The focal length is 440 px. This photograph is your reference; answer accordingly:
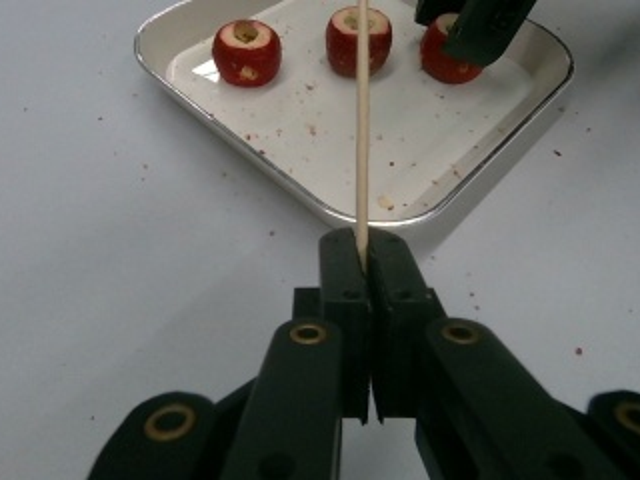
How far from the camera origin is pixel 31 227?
15.0cm

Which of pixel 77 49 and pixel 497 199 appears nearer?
pixel 497 199

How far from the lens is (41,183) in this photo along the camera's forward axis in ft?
0.524

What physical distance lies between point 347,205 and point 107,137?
3.99 inches

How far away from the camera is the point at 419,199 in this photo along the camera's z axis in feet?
0.536

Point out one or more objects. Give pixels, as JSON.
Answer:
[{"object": "thin wooden skewer", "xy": [363, 121]}]

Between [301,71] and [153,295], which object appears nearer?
[153,295]

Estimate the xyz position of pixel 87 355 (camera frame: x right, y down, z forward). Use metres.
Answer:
(-0.069, 0.034, 0.128)

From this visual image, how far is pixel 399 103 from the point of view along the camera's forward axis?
19.1 centimetres

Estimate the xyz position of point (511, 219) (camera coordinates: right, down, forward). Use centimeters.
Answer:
(7.2, -0.8, 16.5)

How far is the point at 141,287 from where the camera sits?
14.0 cm

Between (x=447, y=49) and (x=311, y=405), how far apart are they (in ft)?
0.542

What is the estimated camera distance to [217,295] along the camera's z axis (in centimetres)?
14.1

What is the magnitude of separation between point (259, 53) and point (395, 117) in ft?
0.205

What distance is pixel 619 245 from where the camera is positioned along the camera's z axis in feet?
0.529

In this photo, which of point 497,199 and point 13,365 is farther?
point 497,199

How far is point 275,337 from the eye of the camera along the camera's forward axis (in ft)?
0.228

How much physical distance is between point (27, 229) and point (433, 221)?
14.5 centimetres
